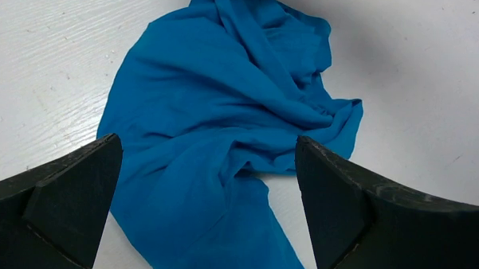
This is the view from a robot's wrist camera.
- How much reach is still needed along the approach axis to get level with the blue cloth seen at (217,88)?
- 0.096 m
